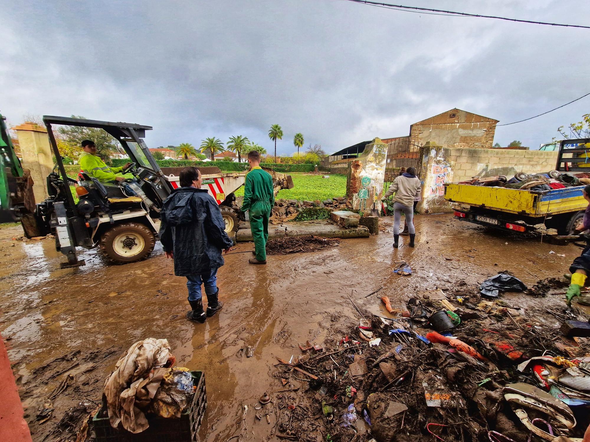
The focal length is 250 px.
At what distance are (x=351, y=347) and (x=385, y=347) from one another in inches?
13.3

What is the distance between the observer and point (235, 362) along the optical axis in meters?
2.42

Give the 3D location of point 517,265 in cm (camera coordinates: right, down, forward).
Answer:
(435, 87, 480)

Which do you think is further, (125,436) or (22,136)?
(22,136)

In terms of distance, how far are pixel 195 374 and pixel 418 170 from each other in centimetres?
1017

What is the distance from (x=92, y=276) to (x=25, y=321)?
1351 mm

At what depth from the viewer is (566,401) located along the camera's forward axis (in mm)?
1661

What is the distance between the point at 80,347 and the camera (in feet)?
8.72

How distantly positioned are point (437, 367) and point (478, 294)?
85.7 inches

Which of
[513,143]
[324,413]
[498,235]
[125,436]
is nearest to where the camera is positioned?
[125,436]

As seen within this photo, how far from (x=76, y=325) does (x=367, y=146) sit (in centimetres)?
840

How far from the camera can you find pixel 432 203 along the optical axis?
9.87 meters

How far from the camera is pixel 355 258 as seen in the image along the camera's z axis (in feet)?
17.2

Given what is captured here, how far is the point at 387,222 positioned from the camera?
855 centimetres

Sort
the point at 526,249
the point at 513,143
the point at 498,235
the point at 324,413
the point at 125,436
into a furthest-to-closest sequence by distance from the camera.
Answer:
1. the point at 513,143
2. the point at 498,235
3. the point at 526,249
4. the point at 324,413
5. the point at 125,436

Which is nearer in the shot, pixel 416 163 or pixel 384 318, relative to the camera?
pixel 384 318

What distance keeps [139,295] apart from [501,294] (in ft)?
17.8

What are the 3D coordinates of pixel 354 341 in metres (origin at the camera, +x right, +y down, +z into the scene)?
(0.64, 1.29, 2.64)

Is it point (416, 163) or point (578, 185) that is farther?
point (416, 163)

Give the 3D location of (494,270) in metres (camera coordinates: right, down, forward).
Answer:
(3.73, 0.92, 4.61)

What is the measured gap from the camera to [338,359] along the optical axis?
7.82 feet

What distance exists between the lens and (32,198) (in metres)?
3.75

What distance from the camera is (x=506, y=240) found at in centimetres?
647
